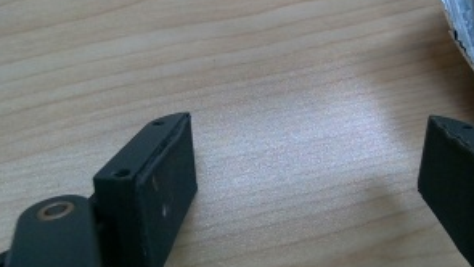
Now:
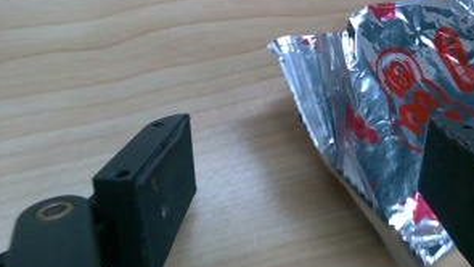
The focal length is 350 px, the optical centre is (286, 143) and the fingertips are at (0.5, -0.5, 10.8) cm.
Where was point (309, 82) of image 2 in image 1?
[457, 4]
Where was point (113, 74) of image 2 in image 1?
[251, 8]
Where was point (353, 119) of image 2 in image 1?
out of view
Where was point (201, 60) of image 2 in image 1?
out of view
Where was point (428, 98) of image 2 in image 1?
out of view
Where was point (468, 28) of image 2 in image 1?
out of view
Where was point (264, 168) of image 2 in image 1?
[389, 98]
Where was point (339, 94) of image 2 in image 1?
out of view
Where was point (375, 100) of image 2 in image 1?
out of view
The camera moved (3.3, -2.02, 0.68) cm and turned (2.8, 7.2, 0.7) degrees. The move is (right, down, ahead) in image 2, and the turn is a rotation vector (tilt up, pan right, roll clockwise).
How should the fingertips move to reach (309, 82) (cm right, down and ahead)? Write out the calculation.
Same point in image 1: (457, 4)
Lens distortion: small
With the camera's turn undone = (457, 4) rotated by (-2.8, -7.2, -0.7) degrees = (402, 28)
Disparity in x = 402 - 309 = 93 px
Pixels from centre = 402 - 286 = 116 px
Depth = (focal length * move right - pixels from centre * move ahead) / disparity = (350 * 3.3 - 116 * 0.68) / 93 = (1155 - 78.88) / 93 = 1076.12 / 93 = 11.6 cm
Right of the camera = (x - centre x) * depth / focal length = (309 - 286) * 11.6 / 350 = 0.8 cm
Down from the camera = (y - centre y) * depth / focal length = (82 - 143) * 11.6 / 350 = -2.0 cm
Offset = (right, down, depth) - fingertips = (0.8, -2.0, 11.6) - (0.5, -0.5, 10.8) = (0.3, -1.5, 0.8) cm
Would the fingertips close on that exact spot? maybe
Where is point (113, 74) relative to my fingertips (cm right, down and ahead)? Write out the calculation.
Same point in image 1: (251, 8)
Lens distortion: small
With the camera's turn undone = (251, 8) rotated by (-2.8, -7.2, -0.7) degrees = (205, 25)
Disparity in x = 205 - 113 = 92 px
Pixels from centre = 205 - 286 = -81 px
Depth = (focal length * move right - pixels from centre * move ahead) / disparity = (350 * 3.3 - (-81) * 0.68) / 92 = (1155 - (-55.08)) / 92 = 1210.08 / 92 = 13.2 cm
Right of the camera = (x - centre x) * depth / focal length = (113 - 286) * 13.2 / 350 = -6.5 cm
Down from the camera = (y - centre y) * depth / focal length = (74 - 143) * 13.2 / 350 = -2.6 cm
Offset = (right, down, depth) - fingertips = (-6.5, -2.6, 13.2) - (0.5, -0.5, 10.8) = (-7.0, -2.1, 2.4) cm
Would the fingertips close on that exact spot? no
